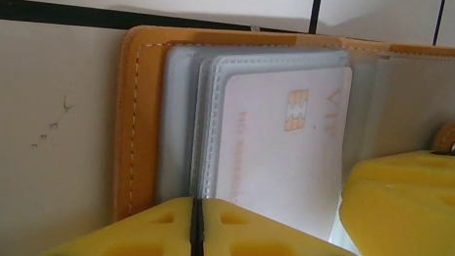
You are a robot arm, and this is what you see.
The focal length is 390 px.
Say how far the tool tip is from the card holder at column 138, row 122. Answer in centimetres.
2.9
